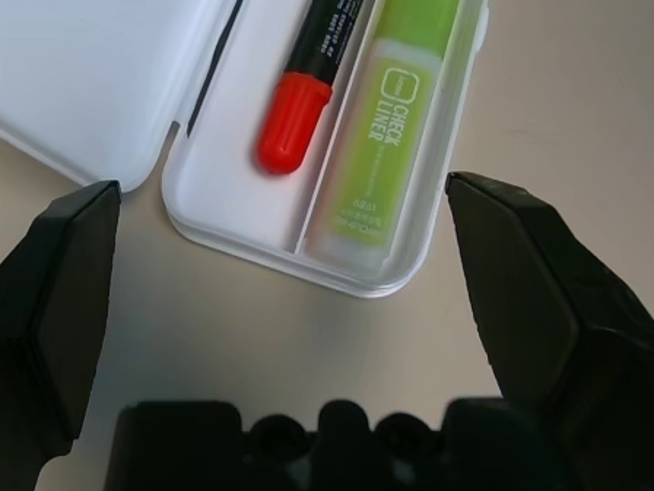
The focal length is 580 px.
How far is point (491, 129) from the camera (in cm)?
20.1
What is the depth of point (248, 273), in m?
0.182
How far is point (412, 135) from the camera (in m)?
0.190
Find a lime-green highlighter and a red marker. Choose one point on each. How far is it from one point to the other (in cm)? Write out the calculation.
Lime-green highlighter: at (354, 224), depth ≈ 18.1 cm
Red marker: at (305, 85), depth ≈ 19.1 cm
Difference across the image ≈ 4.7 cm
Depth difference = 19.1 - 18.1 = 1.0 cm
Distance = √(difference across the image² + depth difference²) = √(4.7² + 1.0²) = 4.8 cm
